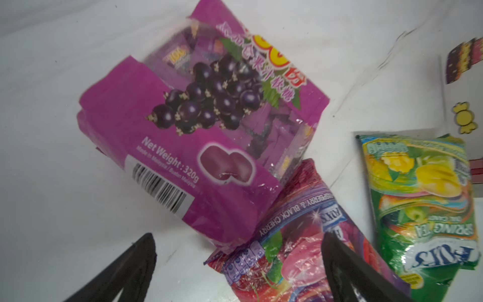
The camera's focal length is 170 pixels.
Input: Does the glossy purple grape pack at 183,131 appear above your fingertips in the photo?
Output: Yes.
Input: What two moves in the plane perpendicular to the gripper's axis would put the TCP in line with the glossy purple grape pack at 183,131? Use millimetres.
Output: You'd move 36 millimetres left and 48 millimetres up.
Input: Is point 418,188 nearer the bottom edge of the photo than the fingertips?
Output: No.
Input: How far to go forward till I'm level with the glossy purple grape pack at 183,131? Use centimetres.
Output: 3.9 centimetres.
